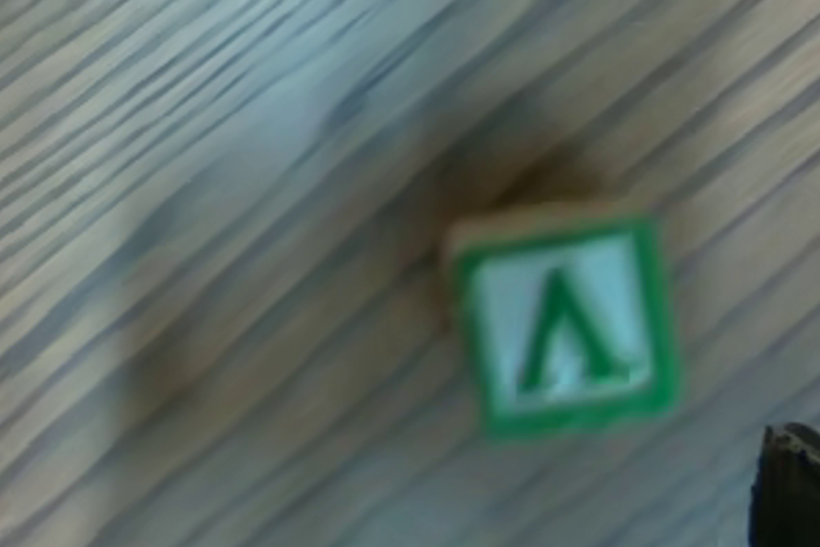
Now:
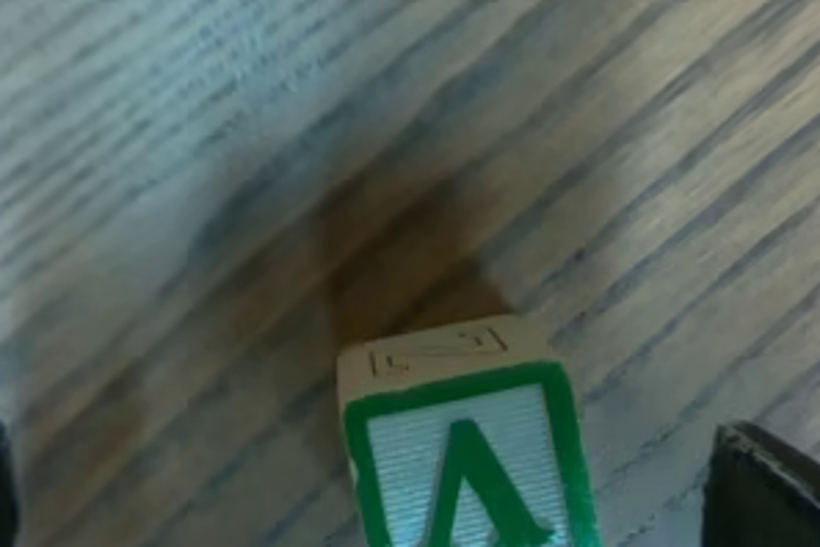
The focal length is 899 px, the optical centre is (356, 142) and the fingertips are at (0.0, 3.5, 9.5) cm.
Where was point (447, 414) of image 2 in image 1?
[549, 266]
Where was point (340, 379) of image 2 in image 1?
[447, 247]
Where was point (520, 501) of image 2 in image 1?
[611, 342]
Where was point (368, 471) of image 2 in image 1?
[477, 310]
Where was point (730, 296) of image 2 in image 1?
[806, 186]
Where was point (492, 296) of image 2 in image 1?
[589, 178]
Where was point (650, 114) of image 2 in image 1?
[741, 12]
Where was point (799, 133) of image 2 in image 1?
out of view
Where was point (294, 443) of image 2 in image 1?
[405, 303]
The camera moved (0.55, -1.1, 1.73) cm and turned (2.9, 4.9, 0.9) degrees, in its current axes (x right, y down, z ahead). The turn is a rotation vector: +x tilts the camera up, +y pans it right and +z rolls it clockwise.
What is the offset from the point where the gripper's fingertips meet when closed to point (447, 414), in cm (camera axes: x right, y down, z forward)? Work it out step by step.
Same point in image 1: (549, 266)
Lens distortion: small
With the camera's turn undone = (549, 266) rotated by (-2.9, -4.9, -0.9) degrees = (473, 308)
Disparity in y = 308 - 414 = -106 px
Pixels from centre = 308 - 142 = 166 px
Depth = (focal length * move down - pixels from centre * move ahead) / disparity = (899 * (-1.1) - 166 * 1.73) / (-106) = (-988.9 - 287.18) / (-106) = -1276.08 / (-106) = 12.0 cm
Right of the camera = (x - centre x) * depth / focal length = (447 - 356) * 12.0 / 899 = 1.2 cm
Down from the camera = (y - centre y) * depth / focal length = (414 - 142) * 12.0 / 899 = 3.6 cm
Offset = (right, down, depth) - fingertips = (1.2, 3.6, 12.0) - (0.0, 3.5, 9.5) = (1.2, 0.1, 2.5) cm
Between the fingers? no
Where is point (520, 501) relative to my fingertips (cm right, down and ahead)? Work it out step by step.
Same point in image 1: (611, 342)
Lens distortion: small
With the camera's turn undone = (611, 342) rotated by (-2.9, -4.9, -0.9) degrees = (536, 382)
Disparity in y = 382 - 501 = -119 px
Pixels from centre = 382 - 142 = 240 px
Depth = (focal length * move down - pixels from centre * move ahead) / disparity = (899 * (-1.1) - 240 * 1.73) / (-119) = (-988.9 - 415.2) / (-119) = -1404.1 / (-119) = 11.8 cm
Right of the camera = (x - centre x) * depth / focal length = (520 - 356) * 11.8 / 899 = 2.2 cm
Down from the camera = (y - centre y) * depth / focal length = (501 - 142) * 11.8 / 899 = 4.7 cm
Offset = (right, down, depth) - fingertips = (2.2, 4.7, 11.8) - (0.0, 3.5, 9.5) = (2.2, 1.2, 2.3) cm
Between the fingers? no
